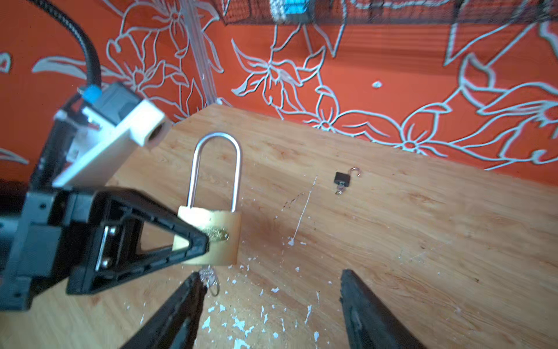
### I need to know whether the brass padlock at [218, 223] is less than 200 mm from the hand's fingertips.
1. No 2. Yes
2

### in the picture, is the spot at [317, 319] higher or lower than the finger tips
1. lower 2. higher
1

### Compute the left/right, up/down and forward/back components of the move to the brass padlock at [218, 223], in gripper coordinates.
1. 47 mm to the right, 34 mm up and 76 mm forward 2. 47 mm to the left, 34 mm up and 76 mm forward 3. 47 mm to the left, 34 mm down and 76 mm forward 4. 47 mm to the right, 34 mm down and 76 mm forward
3

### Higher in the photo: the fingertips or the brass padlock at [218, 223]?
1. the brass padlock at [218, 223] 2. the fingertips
1

